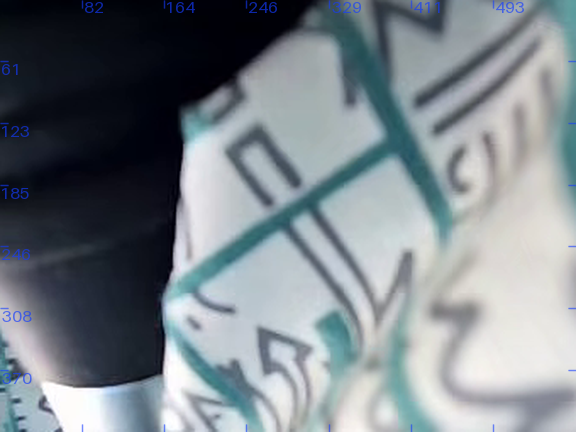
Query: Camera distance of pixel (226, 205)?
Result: about 6.9 cm
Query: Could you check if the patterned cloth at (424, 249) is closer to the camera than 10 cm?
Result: yes
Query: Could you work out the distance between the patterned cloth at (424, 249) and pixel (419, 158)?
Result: about 1.1 cm
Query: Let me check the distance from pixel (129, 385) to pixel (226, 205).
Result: about 3.4 cm
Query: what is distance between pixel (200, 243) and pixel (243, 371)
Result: about 2.1 cm
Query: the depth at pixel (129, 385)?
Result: about 7.8 cm
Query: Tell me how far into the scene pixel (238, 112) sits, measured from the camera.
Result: about 6.6 cm
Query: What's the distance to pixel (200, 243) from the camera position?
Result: about 7.1 cm
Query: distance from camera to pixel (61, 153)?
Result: about 6.1 cm
